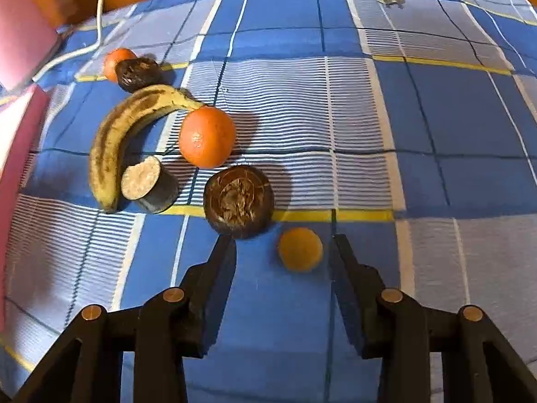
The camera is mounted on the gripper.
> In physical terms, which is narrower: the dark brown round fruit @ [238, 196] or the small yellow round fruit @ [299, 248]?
small yellow round fruit
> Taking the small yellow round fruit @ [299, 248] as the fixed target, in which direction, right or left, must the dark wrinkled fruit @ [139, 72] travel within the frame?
right
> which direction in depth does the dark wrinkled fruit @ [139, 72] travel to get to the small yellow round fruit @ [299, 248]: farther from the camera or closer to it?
closer
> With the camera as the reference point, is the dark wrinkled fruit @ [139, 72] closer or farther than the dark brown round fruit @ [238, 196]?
farther
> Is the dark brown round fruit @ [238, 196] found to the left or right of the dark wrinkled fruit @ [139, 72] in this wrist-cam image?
right
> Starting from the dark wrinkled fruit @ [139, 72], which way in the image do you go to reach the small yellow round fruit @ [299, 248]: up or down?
down
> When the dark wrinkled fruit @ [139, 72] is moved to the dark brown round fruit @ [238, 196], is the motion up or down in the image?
down
